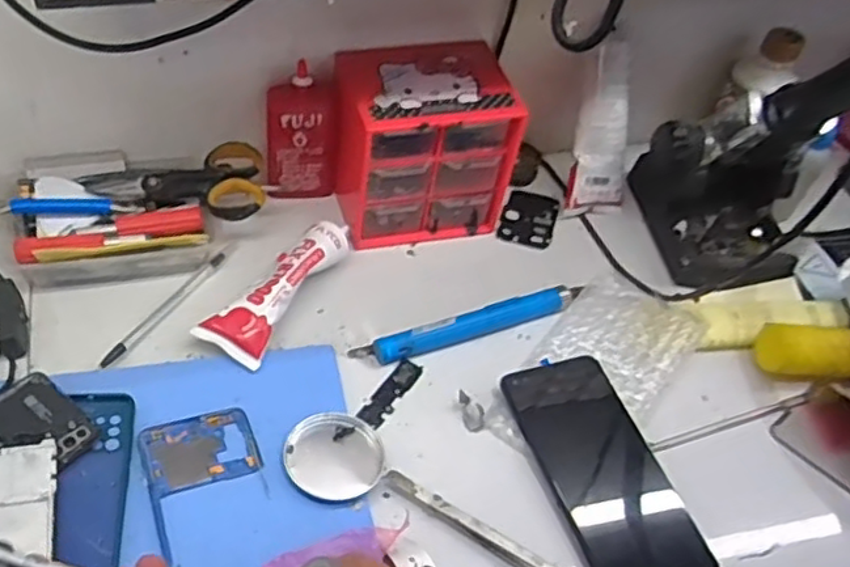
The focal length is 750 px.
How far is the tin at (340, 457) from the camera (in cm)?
49.1
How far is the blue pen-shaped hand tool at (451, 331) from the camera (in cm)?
56.9
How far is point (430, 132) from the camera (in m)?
0.56
